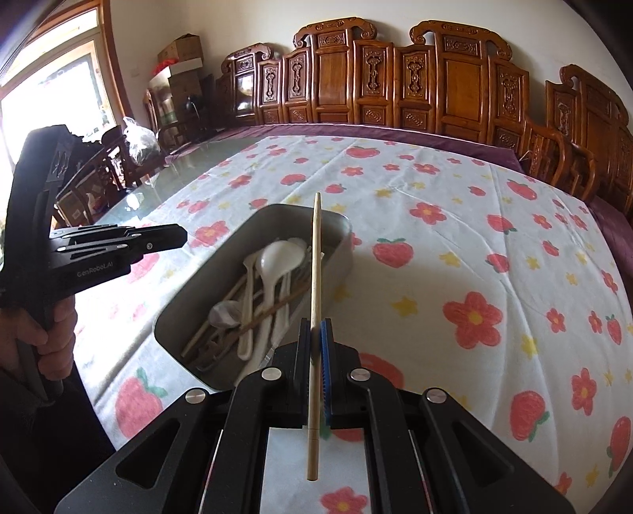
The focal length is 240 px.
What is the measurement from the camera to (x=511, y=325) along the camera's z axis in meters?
0.186

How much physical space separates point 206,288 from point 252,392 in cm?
19.5

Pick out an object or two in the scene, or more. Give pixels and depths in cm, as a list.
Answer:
- white spoon [277,257]: 24.5 cm
- dark chopstick [273,308]: 23.0 cm
- metal tray [186,301]: 21.7 cm
- light wooden chopstick [315,269]: 15.0 cm

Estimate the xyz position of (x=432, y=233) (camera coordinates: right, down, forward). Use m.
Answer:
(0.157, -0.045, 0.297)

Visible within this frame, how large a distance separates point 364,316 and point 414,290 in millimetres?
61

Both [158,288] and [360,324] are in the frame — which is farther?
[158,288]

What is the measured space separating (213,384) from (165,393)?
0.196ft

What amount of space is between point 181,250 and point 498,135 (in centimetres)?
129.7

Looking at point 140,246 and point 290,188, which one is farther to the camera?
point 290,188

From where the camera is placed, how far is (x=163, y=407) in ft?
0.578

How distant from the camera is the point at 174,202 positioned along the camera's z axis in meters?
0.491

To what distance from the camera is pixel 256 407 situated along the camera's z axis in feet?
0.204

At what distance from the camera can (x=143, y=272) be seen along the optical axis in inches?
12.84

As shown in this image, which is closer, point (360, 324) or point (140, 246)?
point (140, 246)

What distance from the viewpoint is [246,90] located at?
4.485 feet

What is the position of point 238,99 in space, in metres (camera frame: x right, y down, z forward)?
(-0.569, -1.249, 1.437)

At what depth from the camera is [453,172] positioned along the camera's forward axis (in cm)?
41.8

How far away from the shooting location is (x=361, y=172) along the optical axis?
443mm
